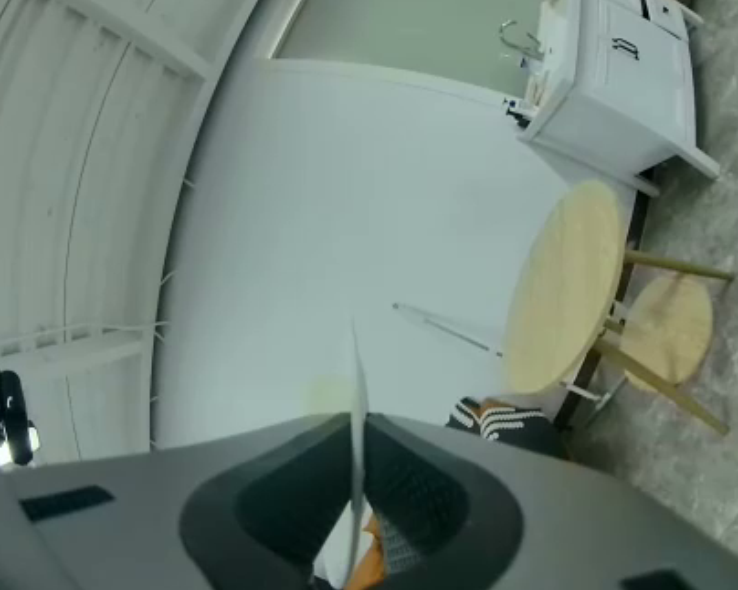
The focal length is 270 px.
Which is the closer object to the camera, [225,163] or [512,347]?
[512,347]

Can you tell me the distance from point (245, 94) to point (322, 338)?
1.676 m

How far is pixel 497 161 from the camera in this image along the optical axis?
1.224 m

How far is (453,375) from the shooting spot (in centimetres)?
137.4

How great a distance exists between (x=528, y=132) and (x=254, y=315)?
5.882 ft

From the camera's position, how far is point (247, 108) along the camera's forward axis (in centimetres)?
149.3

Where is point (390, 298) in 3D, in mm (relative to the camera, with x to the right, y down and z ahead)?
(108, 19, 1411)

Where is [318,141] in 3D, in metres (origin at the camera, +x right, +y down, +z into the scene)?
(-0.284, -0.864, 1.413)

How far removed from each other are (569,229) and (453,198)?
2.441 feet

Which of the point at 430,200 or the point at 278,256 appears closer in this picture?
the point at 430,200

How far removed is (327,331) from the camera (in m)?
1.504

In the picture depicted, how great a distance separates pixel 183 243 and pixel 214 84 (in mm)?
1106

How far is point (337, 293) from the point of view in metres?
1.471

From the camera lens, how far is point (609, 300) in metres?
0.395

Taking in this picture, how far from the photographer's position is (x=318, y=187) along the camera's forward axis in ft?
4.717

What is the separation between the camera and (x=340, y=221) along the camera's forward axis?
1.429m

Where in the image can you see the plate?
[357, 366]

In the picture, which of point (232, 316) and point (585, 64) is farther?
point (232, 316)
